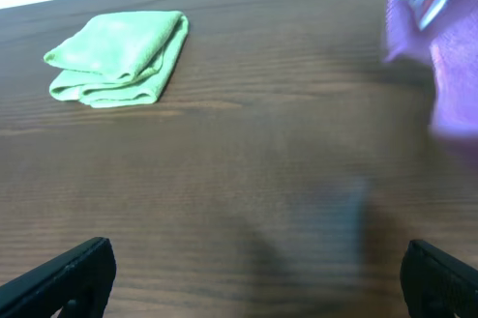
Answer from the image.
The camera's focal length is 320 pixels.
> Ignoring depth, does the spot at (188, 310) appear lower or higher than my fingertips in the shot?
lower
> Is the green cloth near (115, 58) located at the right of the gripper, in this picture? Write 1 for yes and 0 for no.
0
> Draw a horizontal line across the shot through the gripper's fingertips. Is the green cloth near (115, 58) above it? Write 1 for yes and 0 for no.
1
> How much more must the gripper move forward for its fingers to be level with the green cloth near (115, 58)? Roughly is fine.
around 29 centimetres
